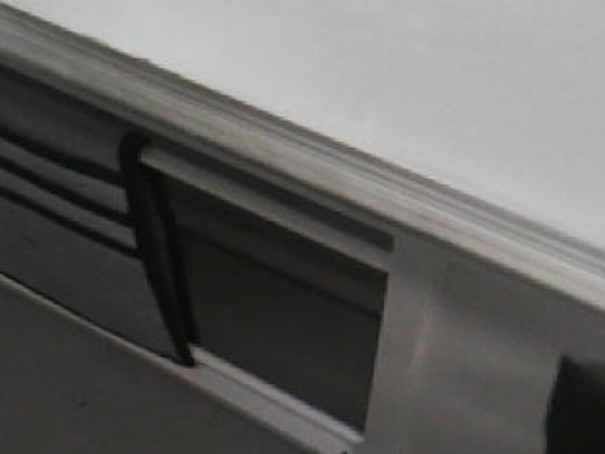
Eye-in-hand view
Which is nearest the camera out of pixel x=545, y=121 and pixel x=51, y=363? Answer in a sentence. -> Pixel x=545, y=121 is nearer.
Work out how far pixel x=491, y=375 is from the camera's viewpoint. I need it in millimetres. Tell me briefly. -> Around 472 mm.
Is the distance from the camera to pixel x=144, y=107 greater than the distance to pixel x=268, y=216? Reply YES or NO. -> NO.
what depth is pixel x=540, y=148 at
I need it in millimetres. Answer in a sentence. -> The depth is 292 mm.
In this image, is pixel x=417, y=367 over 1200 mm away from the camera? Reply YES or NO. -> NO.
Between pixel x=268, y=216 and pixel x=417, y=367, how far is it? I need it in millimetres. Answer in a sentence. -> My estimate is 116 mm.
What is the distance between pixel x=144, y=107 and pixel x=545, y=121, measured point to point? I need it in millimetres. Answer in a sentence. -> The distance is about 139 mm.
